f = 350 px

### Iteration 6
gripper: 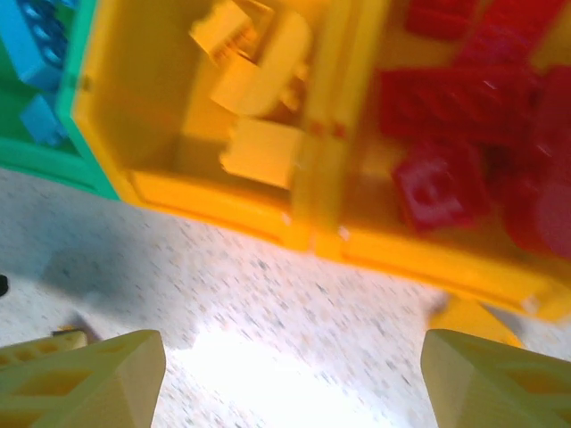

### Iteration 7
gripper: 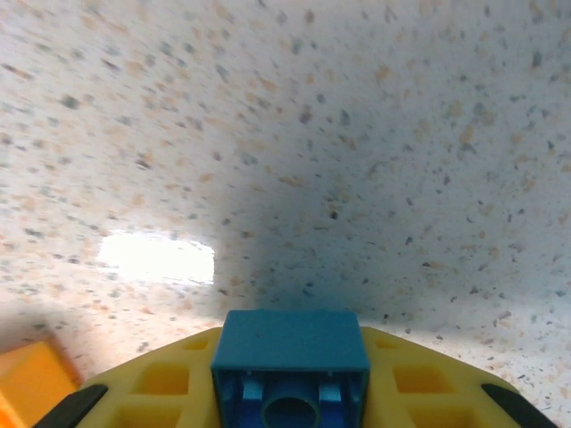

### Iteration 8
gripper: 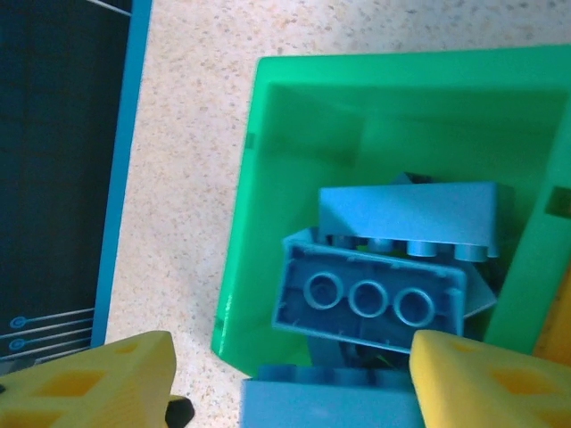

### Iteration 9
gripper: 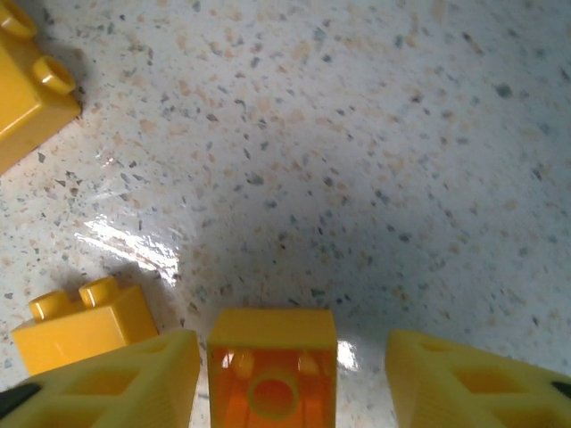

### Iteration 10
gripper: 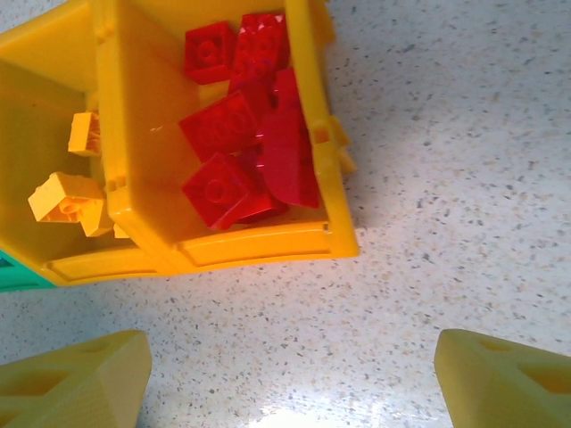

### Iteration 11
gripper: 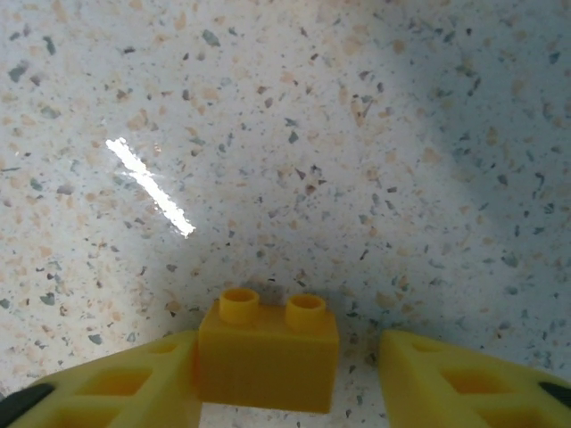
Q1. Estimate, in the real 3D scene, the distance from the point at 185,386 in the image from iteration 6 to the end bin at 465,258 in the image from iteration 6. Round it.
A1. 0.20 meters

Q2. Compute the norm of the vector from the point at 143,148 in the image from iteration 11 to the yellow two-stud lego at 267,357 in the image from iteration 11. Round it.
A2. 0.06 meters

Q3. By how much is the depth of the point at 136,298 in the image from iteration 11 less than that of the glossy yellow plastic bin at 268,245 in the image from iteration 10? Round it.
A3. 0.11 meters

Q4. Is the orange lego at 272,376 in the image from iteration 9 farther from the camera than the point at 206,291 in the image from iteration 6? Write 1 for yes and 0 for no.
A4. 0

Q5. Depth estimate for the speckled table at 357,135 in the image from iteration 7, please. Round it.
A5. 0.09 meters

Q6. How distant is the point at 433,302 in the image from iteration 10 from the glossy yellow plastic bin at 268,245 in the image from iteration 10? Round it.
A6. 0.10 meters

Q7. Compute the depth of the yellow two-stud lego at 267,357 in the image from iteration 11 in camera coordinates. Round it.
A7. 0.08 meters

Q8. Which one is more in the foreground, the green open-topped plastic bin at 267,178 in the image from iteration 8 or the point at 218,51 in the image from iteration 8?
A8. the green open-topped plastic bin at 267,178 in the image from iteration 8

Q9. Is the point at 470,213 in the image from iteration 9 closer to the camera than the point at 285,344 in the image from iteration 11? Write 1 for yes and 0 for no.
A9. 0

